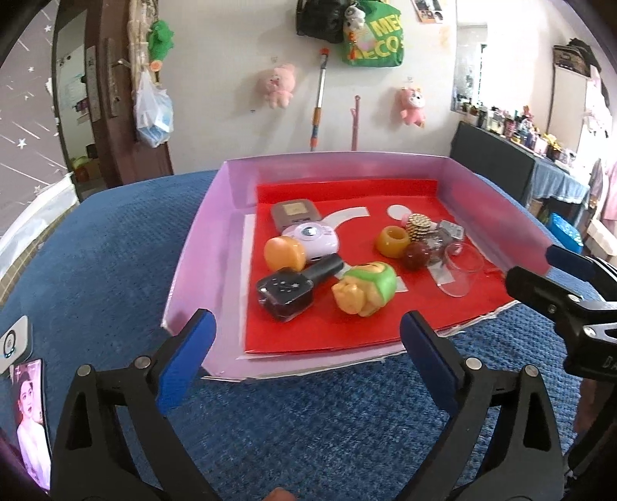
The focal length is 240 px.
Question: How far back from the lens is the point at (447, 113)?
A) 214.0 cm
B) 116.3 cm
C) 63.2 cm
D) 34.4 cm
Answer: B

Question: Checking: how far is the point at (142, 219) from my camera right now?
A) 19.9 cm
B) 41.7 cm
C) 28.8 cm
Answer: C

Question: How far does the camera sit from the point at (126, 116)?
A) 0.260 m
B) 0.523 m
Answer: B

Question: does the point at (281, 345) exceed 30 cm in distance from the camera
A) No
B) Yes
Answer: A

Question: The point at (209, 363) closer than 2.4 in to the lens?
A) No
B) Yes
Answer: A

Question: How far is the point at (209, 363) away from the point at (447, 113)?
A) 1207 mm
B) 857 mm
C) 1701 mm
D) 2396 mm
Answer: C

